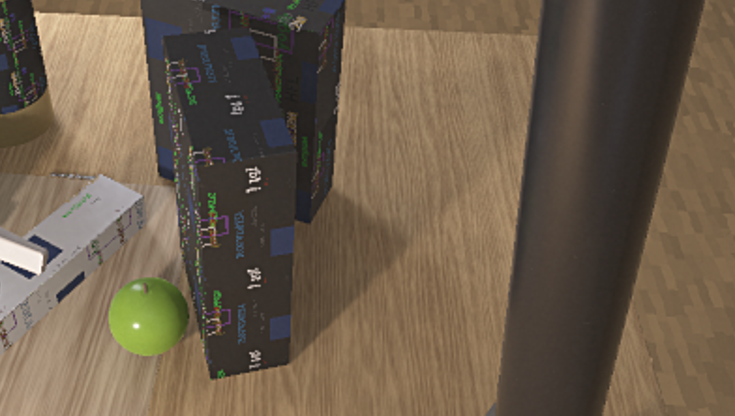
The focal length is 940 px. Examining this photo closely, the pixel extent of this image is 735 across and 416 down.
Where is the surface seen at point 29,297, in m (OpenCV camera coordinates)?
(-0.263, 0.069, 0.720)

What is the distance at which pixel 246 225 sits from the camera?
2.009 feet

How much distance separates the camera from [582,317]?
16.61 inches

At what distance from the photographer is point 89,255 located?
2.527 ft

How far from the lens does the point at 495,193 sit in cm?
89.7

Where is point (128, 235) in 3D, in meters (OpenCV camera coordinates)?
(-0.209, 0.024, 0.811)

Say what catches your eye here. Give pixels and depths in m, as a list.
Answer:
- box [233,197]: 0.591 m

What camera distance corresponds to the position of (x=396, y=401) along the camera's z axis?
2.362ft

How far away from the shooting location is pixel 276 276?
2.154ft

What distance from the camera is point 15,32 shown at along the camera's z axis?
2.687 feet

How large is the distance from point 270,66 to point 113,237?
202 millimetres

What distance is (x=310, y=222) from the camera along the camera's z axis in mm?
846
